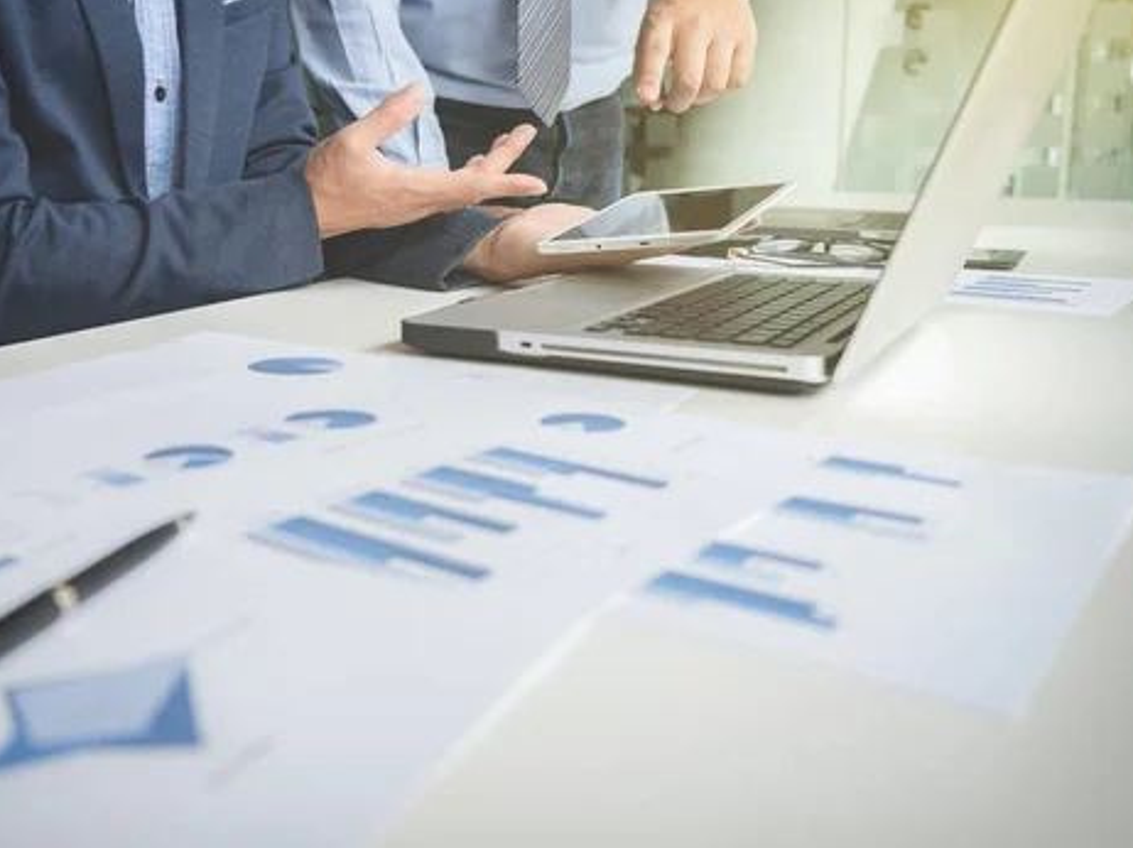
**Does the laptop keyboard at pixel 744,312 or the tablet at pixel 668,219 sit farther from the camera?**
The tablet

